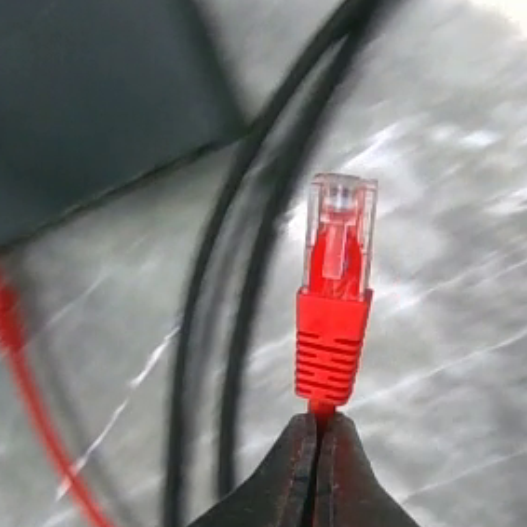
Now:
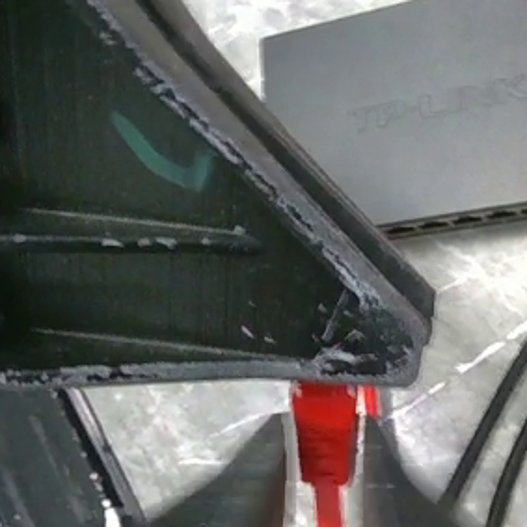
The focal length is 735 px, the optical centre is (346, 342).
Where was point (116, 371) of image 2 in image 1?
moved
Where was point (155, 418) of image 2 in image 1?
out of view
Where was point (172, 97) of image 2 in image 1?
out of view
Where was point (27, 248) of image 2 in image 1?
out of view
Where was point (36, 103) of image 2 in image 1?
out of view
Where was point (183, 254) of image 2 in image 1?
out of view
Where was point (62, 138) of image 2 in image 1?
out of view
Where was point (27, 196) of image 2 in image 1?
out of view
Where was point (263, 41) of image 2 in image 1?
out of view
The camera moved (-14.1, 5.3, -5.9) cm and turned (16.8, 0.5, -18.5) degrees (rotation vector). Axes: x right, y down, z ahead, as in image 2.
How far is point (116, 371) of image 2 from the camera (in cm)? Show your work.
Same point in image 1: it moved, so can't triangulate
Depth ≈ 12.2 cm
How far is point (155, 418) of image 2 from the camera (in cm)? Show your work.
Same point in image 1: out of view, so can't triangulate
Depth ≈ 36.4 cm
